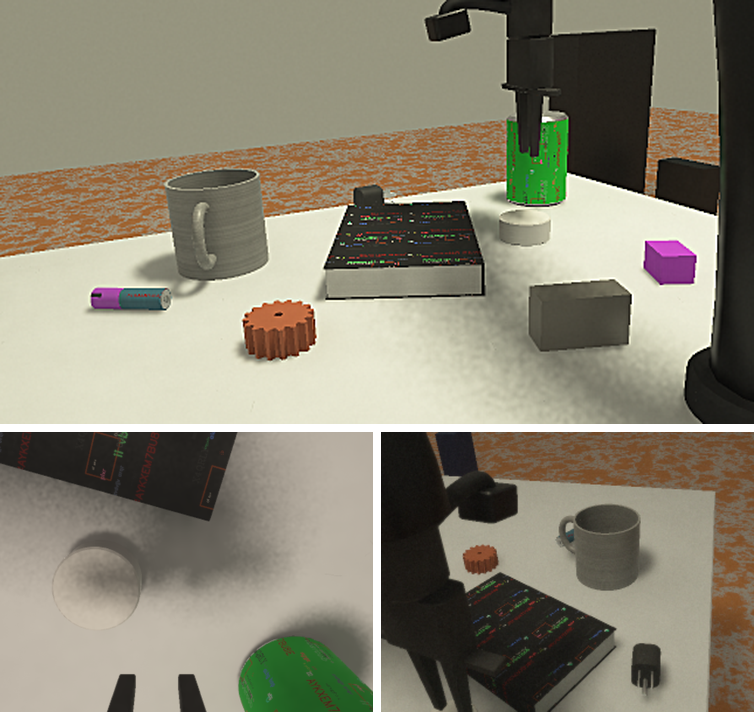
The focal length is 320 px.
the spot at 50,615 vs the can at 315,702 nearer: can at 315,702
the spot at 290,636 depth from viewpoint (centimeters): 23.1
the spot at 95,482 depth value (centimeters): 16.6
the spot at 273,547 distance from viewpoint (centimeters): 21.6
the spot at 88,617 depth estimate (centimeters): 19.3
the spot at 222,533 camera depth (centimeters): 21.0
